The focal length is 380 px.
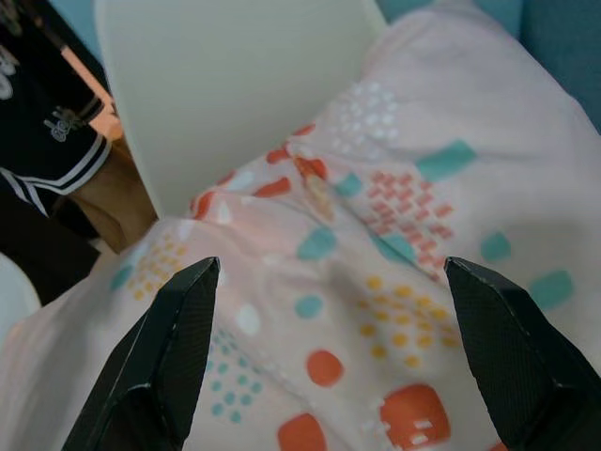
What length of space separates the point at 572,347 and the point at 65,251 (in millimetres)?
1020

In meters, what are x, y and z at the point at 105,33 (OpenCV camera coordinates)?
(-0.155, -0.146, 0.295)

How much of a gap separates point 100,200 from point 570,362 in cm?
91.9

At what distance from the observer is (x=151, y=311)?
3.24 inches

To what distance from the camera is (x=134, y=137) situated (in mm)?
353

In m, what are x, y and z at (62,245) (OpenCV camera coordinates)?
(-0.569, 0.061, 0.890)

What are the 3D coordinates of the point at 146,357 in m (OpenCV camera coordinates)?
(-0.030, 0.026, 0.071)

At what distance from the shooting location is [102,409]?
0.208 ft

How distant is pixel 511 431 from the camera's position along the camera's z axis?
7.9 centimetres

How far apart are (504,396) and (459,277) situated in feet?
0.096

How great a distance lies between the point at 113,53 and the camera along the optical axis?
0.305 m

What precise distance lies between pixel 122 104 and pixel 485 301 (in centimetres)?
33.5

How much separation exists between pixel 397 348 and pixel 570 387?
0.126 m

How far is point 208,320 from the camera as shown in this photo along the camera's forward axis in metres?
0.099

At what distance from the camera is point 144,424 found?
69 millimetres

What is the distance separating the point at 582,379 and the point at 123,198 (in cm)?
90.3

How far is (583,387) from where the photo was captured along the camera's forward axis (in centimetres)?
6.7

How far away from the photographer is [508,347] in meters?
0.084
